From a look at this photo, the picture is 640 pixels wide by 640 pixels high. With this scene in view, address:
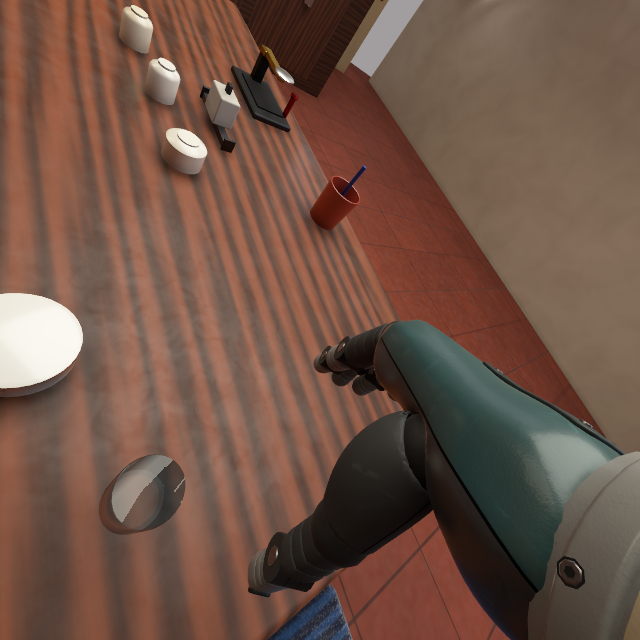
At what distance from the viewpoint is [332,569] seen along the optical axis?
0.113m

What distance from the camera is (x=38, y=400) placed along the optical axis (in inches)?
13.10

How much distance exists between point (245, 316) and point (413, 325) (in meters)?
0.442

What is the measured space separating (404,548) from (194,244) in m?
1.513

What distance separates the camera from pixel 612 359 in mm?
3483

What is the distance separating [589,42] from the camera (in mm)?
3429

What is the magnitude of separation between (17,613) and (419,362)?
0.392 metres

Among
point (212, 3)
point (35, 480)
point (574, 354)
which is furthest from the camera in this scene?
point (574, 354)

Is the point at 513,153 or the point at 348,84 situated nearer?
the point at 513,153

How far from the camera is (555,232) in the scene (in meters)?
3.768

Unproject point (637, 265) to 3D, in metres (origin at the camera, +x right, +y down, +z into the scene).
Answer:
(3.284, -0.564, 3.288)

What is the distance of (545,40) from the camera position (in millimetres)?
3703

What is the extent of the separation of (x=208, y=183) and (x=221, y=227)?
117 mm

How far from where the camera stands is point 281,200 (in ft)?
2.550

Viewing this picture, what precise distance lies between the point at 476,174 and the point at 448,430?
204.05 inches

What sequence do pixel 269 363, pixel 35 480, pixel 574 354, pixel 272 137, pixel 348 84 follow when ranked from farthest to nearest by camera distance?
pixel 348 84
pixel 574 354
pixel 272 137
pixel 269 363
pixel 35 480

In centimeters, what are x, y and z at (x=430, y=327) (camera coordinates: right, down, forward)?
(4.5, 0.3, 12.9)

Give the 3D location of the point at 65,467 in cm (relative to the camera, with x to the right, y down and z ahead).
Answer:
(-25.6, 14.8, 31.9)

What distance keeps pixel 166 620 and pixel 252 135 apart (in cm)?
95.3

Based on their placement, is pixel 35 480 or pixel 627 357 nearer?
pixel 35 480

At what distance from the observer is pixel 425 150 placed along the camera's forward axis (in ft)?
15.963

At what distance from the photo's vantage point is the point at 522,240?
13.188ft

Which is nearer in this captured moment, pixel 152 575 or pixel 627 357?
pixel 152 575
